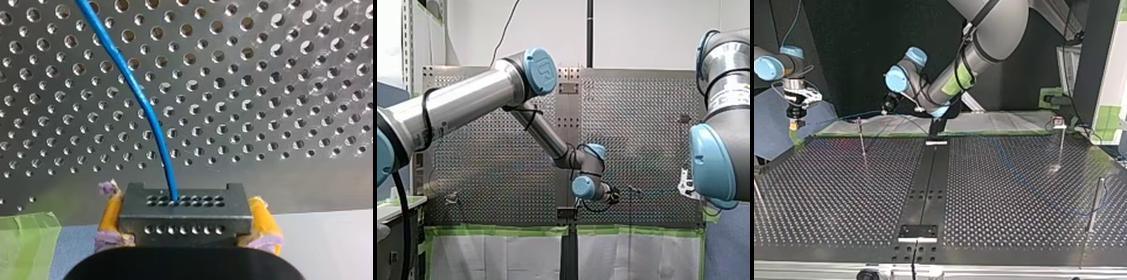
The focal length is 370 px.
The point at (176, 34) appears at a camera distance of 25.3 cm.
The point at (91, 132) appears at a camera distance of 29.8 cm.
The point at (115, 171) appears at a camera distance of 31.9 cm.
